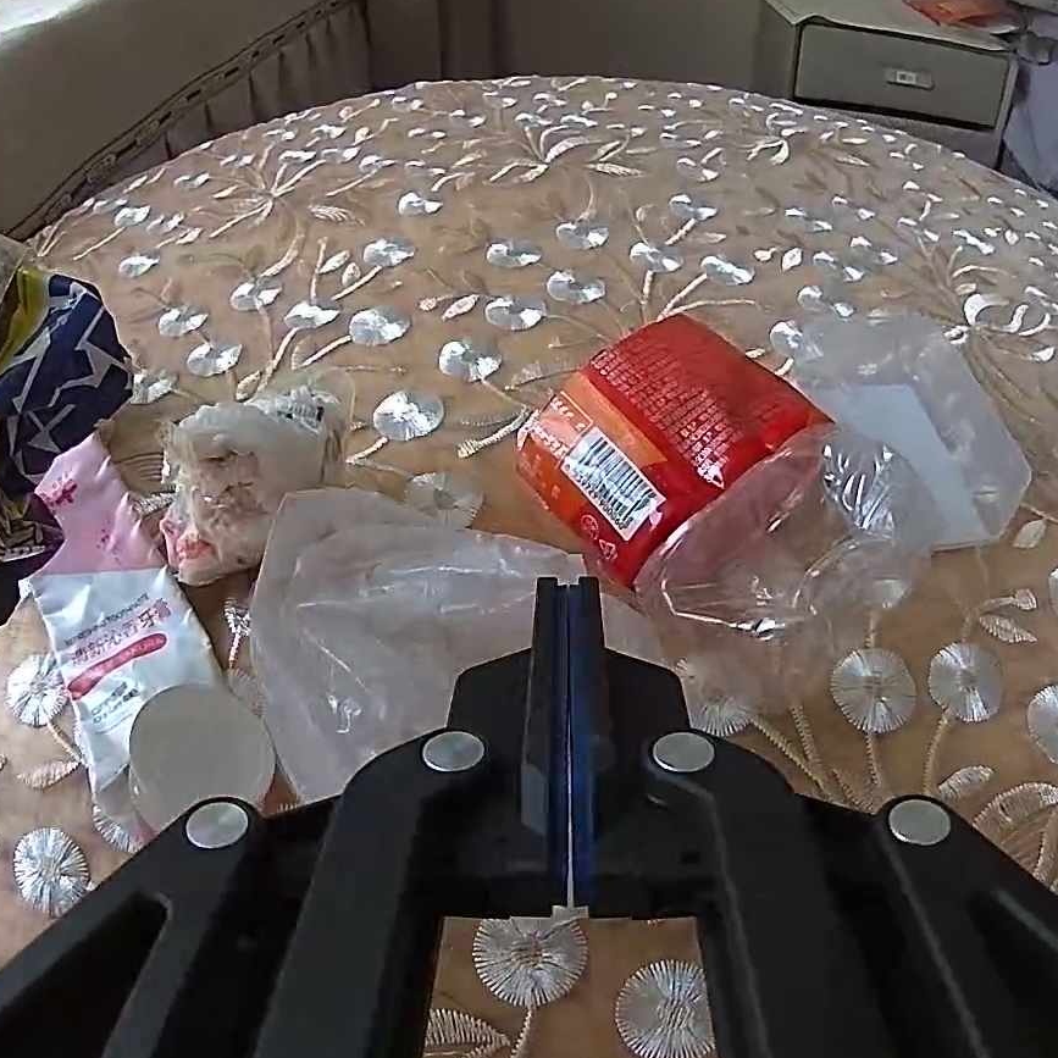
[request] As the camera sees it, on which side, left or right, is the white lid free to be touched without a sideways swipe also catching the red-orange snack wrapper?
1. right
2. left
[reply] 2
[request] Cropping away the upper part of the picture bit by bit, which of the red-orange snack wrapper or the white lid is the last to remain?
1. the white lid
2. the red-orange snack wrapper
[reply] 1
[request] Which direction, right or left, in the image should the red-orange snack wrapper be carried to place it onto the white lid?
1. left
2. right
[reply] 1
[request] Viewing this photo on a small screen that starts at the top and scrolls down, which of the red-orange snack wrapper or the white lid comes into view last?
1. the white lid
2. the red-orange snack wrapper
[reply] 1
